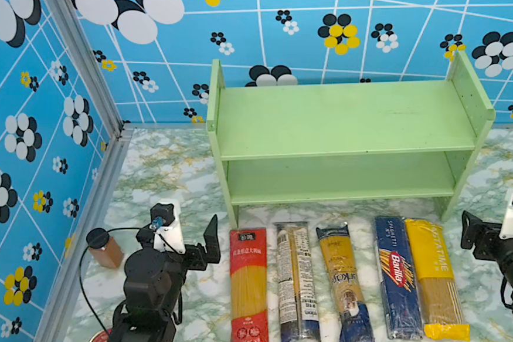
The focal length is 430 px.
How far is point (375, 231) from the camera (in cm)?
98.6
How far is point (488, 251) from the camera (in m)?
0.77
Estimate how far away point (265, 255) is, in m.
0.96
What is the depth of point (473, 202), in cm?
106.4
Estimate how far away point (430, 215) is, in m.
1.04
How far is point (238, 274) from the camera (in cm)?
91.7
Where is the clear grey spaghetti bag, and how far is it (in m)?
(298, 304), 0.869 m
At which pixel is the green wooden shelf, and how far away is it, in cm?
(309, 148), 80.9 cm
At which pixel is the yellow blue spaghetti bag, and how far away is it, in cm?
(355, 332), 82.6 cm
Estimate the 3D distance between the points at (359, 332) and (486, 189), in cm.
51.4
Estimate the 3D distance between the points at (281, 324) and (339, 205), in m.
0.32
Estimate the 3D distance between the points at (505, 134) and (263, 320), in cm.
83.9
